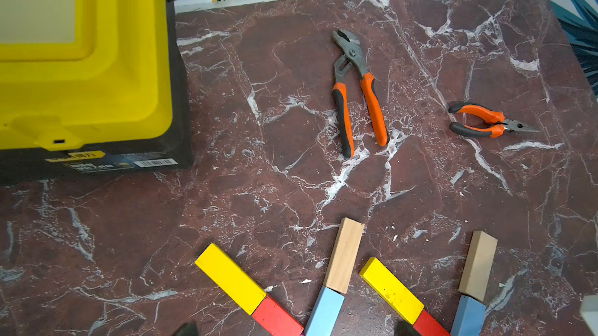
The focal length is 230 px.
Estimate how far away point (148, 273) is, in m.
0.286
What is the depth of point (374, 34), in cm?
39.9
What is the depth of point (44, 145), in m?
0.168
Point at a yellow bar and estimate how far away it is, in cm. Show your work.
Pixel: (375, 273)
Edge pixels: (365, 264), (418, 316)
Size in the image = √((418 - 365)² + (316 - 264)²) = 74 px
True size ≈ 9.5 cm
Depth = focal length · true size / size in the image = 230 · 9.5 / 74 = 29.5 cm
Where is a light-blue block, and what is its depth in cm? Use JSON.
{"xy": [326, 310], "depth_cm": 29.5}
